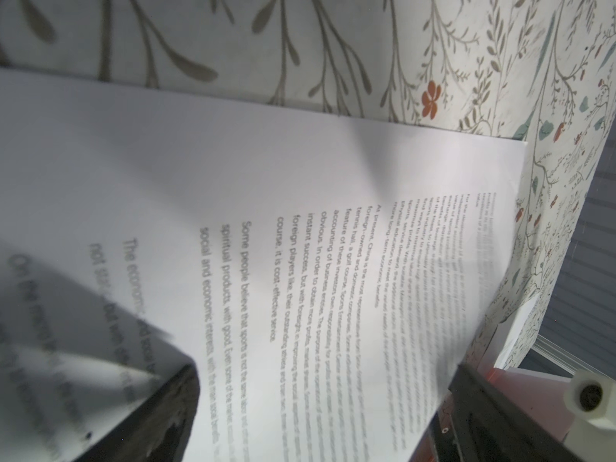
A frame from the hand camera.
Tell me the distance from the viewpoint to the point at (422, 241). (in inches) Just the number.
6.0
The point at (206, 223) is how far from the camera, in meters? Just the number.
0.080
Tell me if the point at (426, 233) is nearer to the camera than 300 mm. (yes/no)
yes
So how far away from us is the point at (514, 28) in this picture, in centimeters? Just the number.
12.7
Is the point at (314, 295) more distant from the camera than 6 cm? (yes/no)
yes
